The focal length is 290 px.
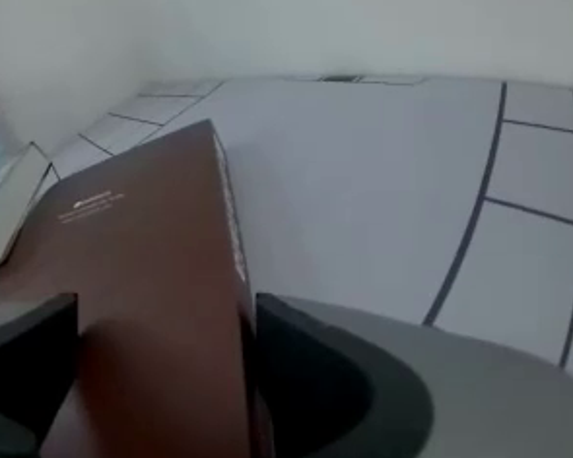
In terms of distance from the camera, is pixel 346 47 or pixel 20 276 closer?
pixel 20 276

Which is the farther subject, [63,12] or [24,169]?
[63,12]

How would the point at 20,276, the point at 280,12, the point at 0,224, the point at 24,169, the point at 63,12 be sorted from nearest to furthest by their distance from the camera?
1. the point at 20,276
2. the point at 0,224
3. the point at 24,169
4. the point at 280,12
5. the point at 63,12

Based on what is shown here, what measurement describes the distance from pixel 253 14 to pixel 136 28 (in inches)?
10.40

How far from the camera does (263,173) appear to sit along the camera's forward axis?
199 millimetres

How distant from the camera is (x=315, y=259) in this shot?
0.15 meters

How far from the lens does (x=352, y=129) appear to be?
20.6cm

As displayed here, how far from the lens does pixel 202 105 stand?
31.6 cm

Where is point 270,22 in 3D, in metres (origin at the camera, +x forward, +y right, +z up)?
(0.258, -0.001, 0.205)

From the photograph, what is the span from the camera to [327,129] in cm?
21.5

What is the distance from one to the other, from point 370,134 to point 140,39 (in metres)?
0.44

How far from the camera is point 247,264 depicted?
0.505 ft

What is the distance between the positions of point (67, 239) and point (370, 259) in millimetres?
142

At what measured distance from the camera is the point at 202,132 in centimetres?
15.1

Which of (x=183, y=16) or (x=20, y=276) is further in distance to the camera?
(x=183, y=16)

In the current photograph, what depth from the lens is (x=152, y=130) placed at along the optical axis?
31.0cm

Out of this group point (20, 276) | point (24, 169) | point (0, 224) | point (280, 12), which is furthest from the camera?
point (280, 12)

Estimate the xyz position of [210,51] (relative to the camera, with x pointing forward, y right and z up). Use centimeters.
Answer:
(33.3, -8.6, 23.2)

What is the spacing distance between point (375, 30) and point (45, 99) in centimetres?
48.3

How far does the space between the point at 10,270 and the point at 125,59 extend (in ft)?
1.55

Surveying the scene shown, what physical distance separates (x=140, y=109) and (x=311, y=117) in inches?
11.96

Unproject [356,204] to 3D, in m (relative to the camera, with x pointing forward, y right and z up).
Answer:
(0.163, 0.037, 0.012)

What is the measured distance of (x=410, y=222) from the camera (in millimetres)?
147
